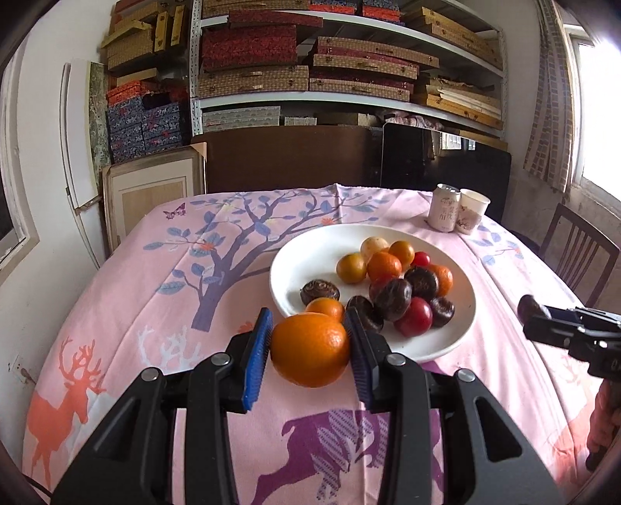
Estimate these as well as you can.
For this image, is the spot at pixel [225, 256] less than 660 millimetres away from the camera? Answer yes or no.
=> Yes.
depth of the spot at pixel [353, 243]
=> 368 millimetres.
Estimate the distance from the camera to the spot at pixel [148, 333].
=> 218 millimetres.
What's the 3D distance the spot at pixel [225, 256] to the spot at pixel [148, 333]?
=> 171 millimetres.
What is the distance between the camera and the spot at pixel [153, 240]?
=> 383 millimetres.
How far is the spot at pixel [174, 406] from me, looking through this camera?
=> 62 millimetres.
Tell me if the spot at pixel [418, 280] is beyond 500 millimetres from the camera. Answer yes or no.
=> No.
